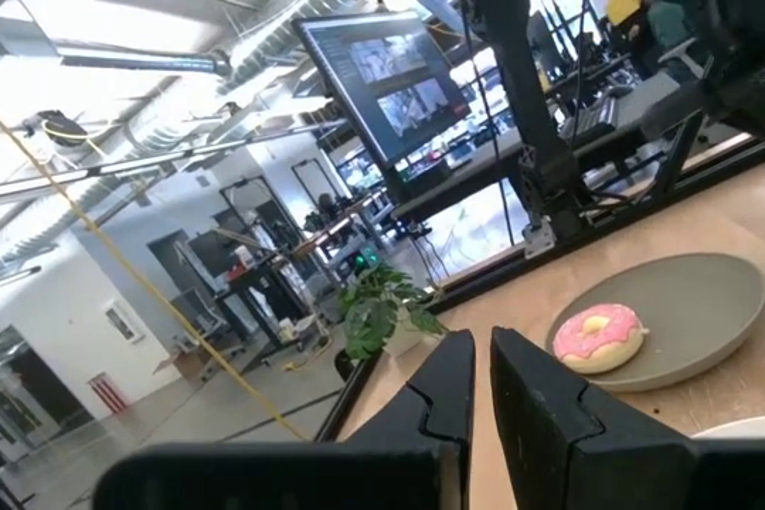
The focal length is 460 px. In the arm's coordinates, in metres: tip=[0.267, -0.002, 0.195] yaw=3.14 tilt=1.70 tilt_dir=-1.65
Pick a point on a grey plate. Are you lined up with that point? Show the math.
Grey plate: at (714, 303)
Where the gripper would land if lowered vertically: below the picture
Error right in the picture ≈ 0.168 m
Error up in the picture ≈ 0.283 m
Picture right, in the arm's axes = (cos(yaw), sin(yaw)) = (cos(3.14), sin(3.14)) = (-1.000, 0.002)
Picture up, in the arm's axes = (-sin(yaw), cos(yaw)) = (-0.002, -1.000)
Move = error right · picture right + error up · picture up = 0.168 · (-1.000, 0.002) + 0.283 · (-0.002, -1.000) = (-0.169, -0.283) m
New position = tip + move = (0.267, -0.002) + (-0.169, -0.283) = (0.098, -0.285) m
Length of the move = √((-0.169)² + (-0.283)²) = 0.330 m
Lined up (within 0.02 m)? 0.330 ≥ 0.02, so no
